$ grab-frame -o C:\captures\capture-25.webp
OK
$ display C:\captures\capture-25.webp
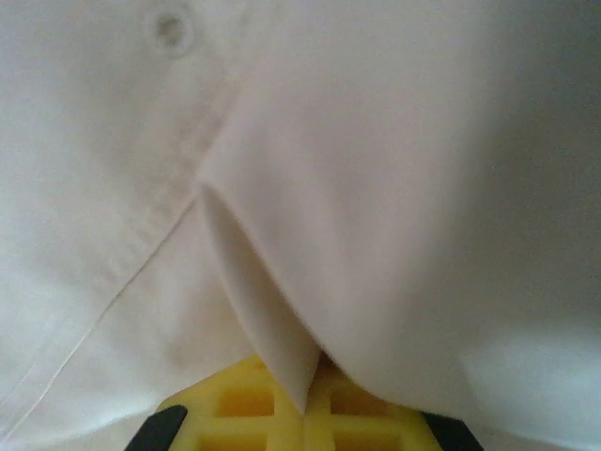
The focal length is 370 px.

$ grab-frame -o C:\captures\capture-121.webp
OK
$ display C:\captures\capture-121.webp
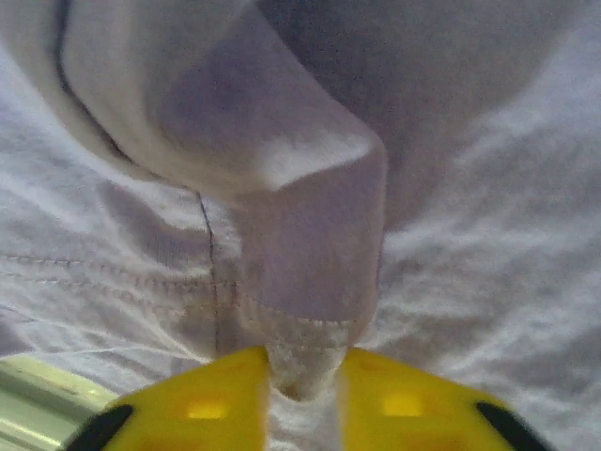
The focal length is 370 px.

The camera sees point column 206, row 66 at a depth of 0.069 m.
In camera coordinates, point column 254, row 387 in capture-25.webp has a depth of 0.071 m.
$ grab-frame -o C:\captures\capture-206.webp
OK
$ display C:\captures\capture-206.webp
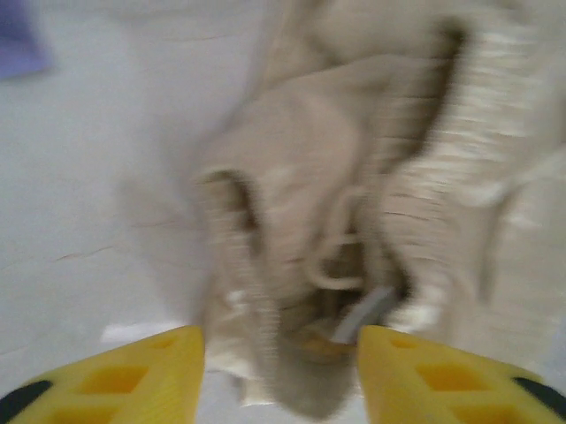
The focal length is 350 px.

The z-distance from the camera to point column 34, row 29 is 0.157 m.
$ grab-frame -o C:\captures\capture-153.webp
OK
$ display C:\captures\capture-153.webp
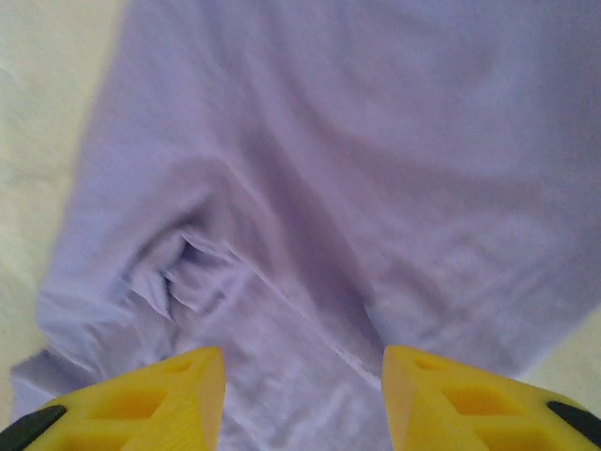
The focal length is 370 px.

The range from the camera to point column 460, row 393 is 0.070 m.
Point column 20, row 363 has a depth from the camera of 0.311 m.
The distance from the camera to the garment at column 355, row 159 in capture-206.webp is 0.165 m.
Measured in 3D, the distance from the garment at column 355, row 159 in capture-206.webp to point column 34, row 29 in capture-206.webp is 0.159 m.
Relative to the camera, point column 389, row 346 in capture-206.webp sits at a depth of 0.076 m.
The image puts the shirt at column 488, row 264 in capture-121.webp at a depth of 0.086 m.
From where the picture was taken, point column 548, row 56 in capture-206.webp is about 0.159 m away.
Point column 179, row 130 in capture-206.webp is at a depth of 0.185 m.
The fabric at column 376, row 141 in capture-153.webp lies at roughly 0.154 m from the camera.
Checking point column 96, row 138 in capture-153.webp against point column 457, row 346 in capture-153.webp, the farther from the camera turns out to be point column 96, row 138 in capture-153.webp.
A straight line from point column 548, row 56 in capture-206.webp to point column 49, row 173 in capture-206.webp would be 0.245 m long.
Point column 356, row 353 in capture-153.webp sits 0.179 m from the camera.
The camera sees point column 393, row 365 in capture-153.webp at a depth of 0.082 m.
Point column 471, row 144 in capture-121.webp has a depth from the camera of 0.075 m.
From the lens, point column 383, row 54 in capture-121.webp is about 0.070 m away.
